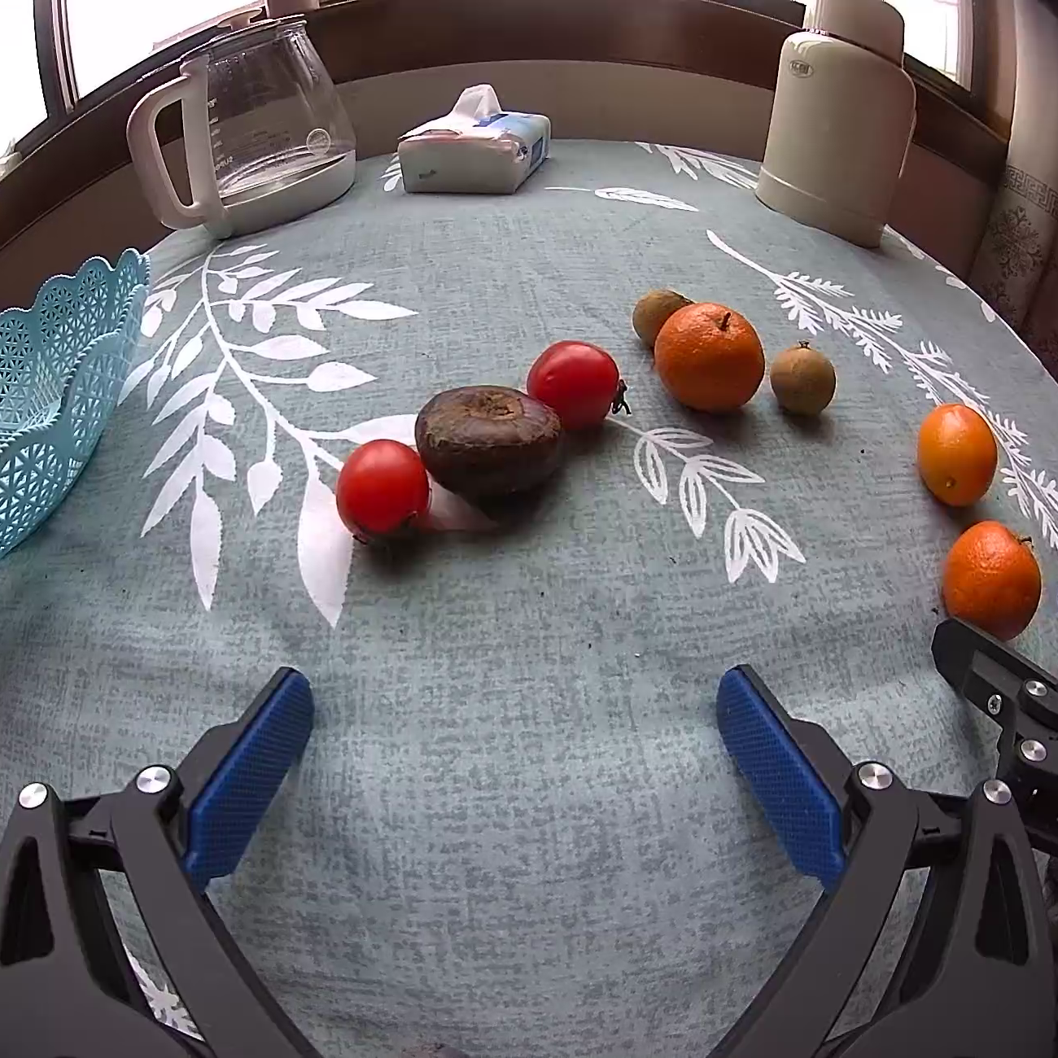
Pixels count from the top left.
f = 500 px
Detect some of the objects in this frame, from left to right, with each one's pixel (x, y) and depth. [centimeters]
1. red cherry tomato: [382, 487], 12.3 cm
2. tissue pack: [479, 146], 28.0 cm
3. red cherry tomato: [580, 381], 14.7 cm
4. small brown longan: [802, 378], 15.3 cm

